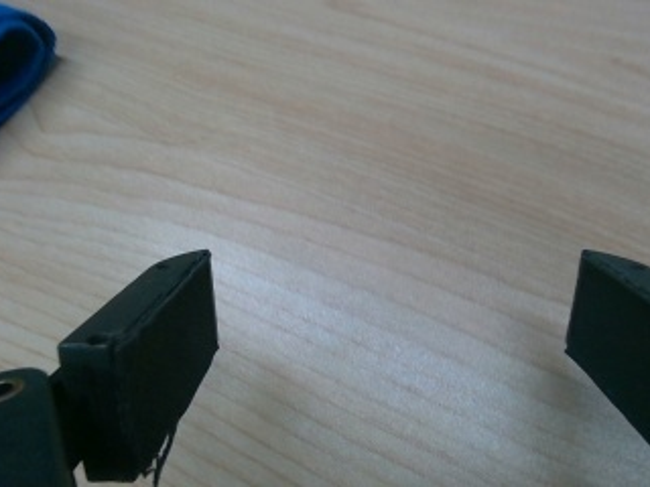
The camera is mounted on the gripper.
- Estimate how far from the lens the spot at (131, 437) is. Reply in plain English.
- The photo places the spot at (131, 437) at a depth of 65 mm.
- Let me know the depth of the spot at (303, 400). Reply in plain English.
- The spot at (303, 400) is at a depth of 115 mm.
- Is the distance from the camera to the spot at (421, 285) smaller than the distance from the camera to the spot at (482, 465)?
- no
- Estimate how far from the lens the spot at (494, 193) is. Reply in plain English.
- From where the picture was taken, the spot at (494, 193) is about 133 mm away.
